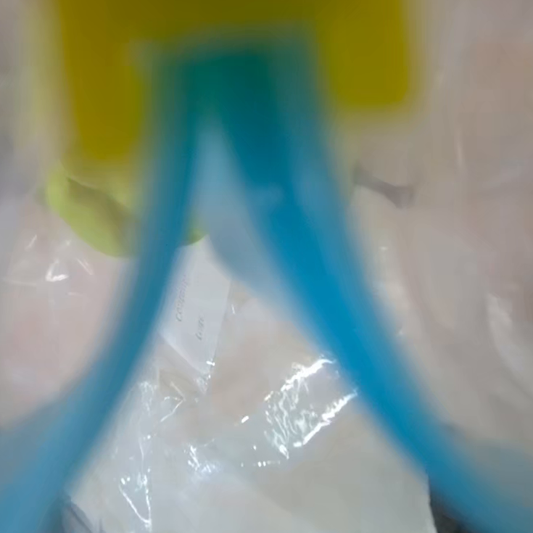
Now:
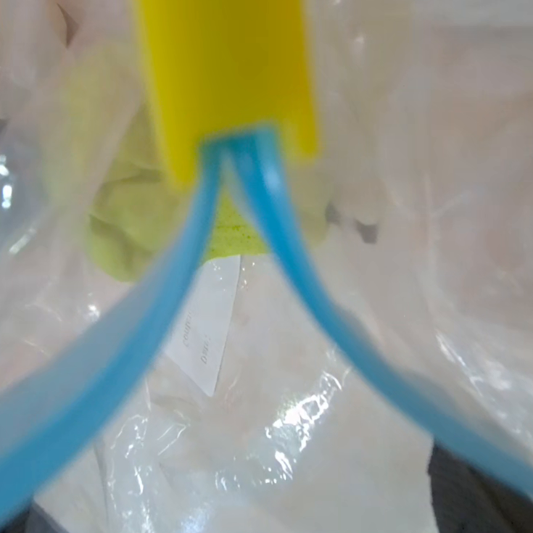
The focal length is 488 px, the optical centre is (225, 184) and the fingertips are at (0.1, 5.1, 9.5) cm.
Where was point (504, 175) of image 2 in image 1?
out of view
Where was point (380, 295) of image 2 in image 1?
[411, 272]
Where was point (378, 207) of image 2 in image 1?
[410, 168]
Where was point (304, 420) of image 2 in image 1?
[304, 407]
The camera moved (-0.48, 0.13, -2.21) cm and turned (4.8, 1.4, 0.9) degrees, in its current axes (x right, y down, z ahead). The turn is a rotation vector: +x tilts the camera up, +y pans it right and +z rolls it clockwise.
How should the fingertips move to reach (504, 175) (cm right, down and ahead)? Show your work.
In image 1: out of view, so can't triangulate
Estimated depth ≈ 12.1 cm
Right of the camera = (x - centre x) · depth / focal length = (504 - 225) · 12.1 / 488 = 6.9 cm
Down from the camera = (y - centre y) · depth / focal length = (175 - 184) · 12.1 / 488 = -0.2 cm
Offset = (right, down, depth) - fingertips = (6.9, -0.2, 12.1) - (0.1, 5.1, 9.5) = (6.8, -5.3, 2.6) cm
Between the fingers? no
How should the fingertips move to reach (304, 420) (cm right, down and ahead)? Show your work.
In image 1: (304, 407)
Lens distortion: small
With the camera's turn undone = (304, 407) rotated by (-4.8, -1.4, -0.9) degrees = (299, 456)
Parallax in y = 456 - 420 = 36 px
Pixels from centre = 456 - 184 = 272 px
Depth = (focal length · move down - pixels from centre · move ahead) / parallax = (488 · 0.13 - 272 · (-2.21)) / 36 = (63.44 - (-601.12)) / 36 = 664.56 / 36 = 18.5 cm
Right of the camera ≈ 3.0 cm
Down from the camera ≈ 8.3 cm
Offset = (right, down, depth) - fingertips = (3.0, 8.3, 18.5) - (0.1, 5.1, 9.5) = (2.9, 3.2, 9.0) cm
Between the fingers? no
